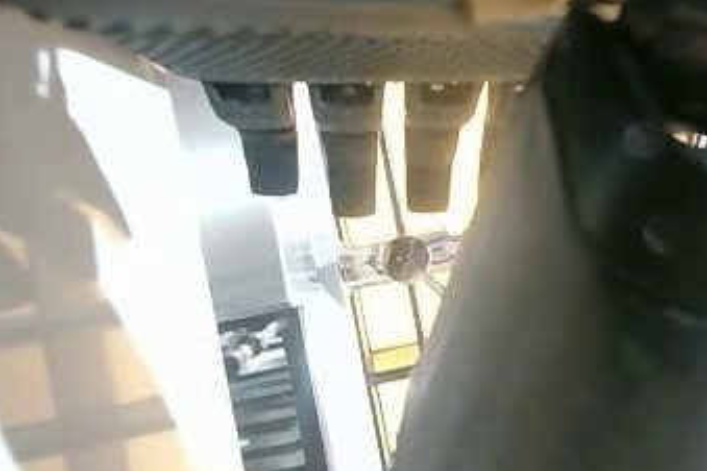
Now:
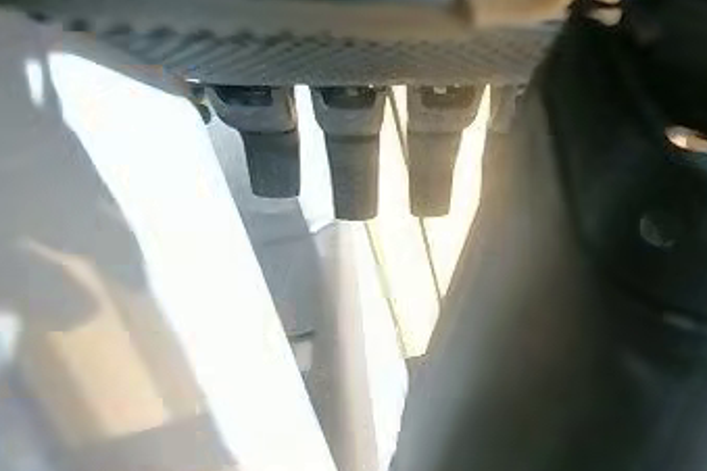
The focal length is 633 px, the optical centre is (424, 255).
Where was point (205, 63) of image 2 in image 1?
on the gripper
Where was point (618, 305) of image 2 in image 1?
on the gripper
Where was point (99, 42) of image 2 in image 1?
on the gripper
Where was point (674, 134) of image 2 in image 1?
on the gripper
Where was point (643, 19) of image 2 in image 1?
on the gripper
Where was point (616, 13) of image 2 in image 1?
on the gripper
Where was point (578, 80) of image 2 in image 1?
on the gripper
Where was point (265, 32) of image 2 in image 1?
on the gripper
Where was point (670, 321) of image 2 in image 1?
on the gripper
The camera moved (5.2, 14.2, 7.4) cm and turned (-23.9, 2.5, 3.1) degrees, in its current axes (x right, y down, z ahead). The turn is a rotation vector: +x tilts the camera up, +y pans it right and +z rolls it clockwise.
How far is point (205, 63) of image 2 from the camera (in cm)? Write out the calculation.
In image 1: it moves with the camera, so can't triangulate
Depth by eye ~ 8.2 cm
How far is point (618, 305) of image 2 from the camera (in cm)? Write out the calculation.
In image 1: it moves with the camera, so can't triangulate
Depth by eye ~ 5.2 cm
